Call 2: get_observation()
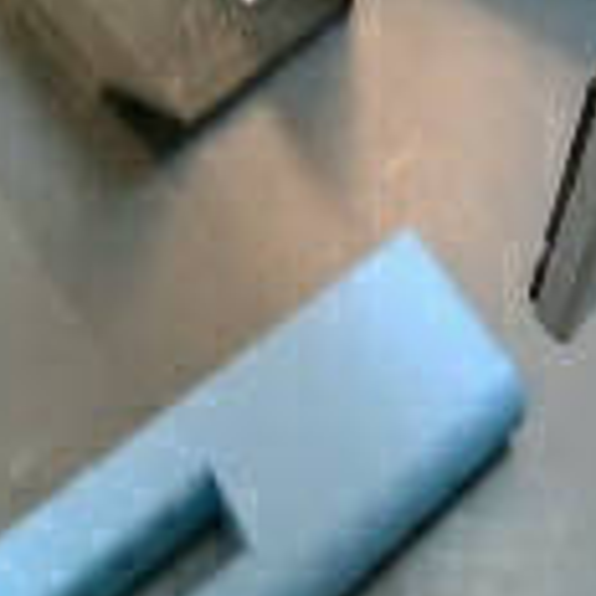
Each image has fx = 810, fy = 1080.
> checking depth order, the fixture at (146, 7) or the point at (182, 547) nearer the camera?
The point at (182, 547).
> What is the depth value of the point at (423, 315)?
22 centimeters.
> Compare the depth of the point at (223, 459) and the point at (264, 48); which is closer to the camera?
The point at (223, 459).
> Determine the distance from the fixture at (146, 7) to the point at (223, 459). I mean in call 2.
15 centimeters.
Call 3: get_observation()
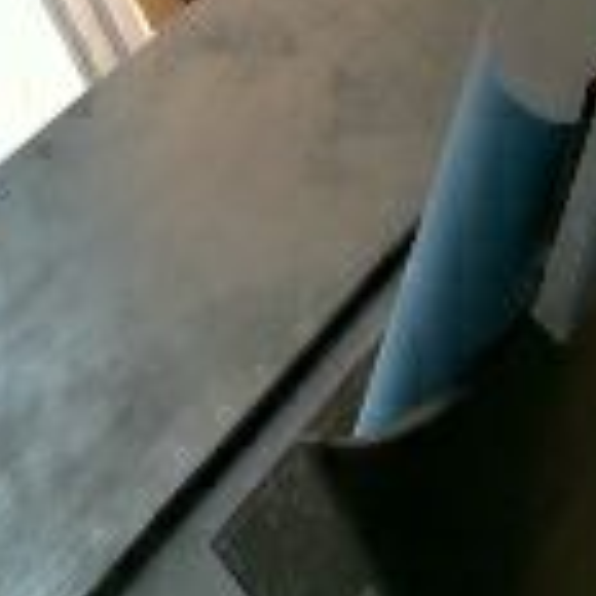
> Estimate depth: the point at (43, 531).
36 centimeters.
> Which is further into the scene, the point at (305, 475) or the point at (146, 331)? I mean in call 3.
The point at (146, 331).
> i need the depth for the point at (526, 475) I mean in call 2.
22 centimeters.
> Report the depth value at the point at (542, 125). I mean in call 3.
11 centimeters.
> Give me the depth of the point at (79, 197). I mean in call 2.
26 centimeters.
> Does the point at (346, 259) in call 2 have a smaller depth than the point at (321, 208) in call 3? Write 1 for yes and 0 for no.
1
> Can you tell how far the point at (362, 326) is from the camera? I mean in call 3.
40 centimeters.
